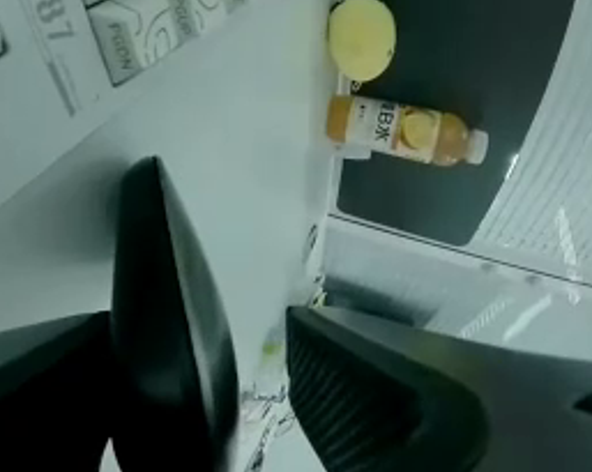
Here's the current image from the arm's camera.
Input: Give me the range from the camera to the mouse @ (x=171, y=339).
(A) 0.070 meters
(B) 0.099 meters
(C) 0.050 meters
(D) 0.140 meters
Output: (A)
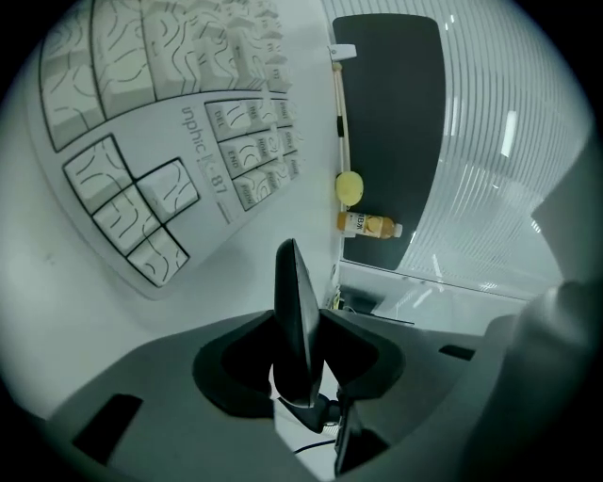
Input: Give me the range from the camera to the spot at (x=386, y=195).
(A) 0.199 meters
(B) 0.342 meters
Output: (B)
